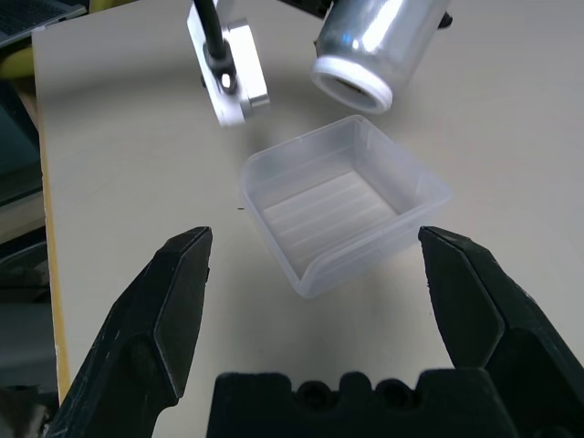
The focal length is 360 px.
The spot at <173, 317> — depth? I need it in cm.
8.5 cm
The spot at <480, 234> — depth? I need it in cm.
22.4 cm
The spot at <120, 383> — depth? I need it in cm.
6.8 cm
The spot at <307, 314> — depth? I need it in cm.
20.4 cm
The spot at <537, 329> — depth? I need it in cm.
7.2 cm
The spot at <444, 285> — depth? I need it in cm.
10.4 cm
